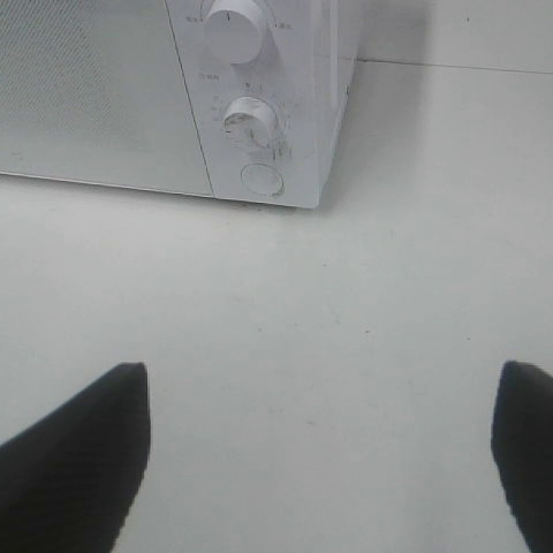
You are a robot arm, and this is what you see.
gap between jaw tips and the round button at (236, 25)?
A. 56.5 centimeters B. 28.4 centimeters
B
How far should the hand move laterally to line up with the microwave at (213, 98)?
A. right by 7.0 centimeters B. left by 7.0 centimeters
B
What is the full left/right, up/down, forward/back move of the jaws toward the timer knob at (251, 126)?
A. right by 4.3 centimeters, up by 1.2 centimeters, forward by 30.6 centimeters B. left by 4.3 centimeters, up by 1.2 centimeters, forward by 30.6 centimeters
B
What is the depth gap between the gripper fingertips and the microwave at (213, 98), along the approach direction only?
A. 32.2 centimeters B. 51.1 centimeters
A
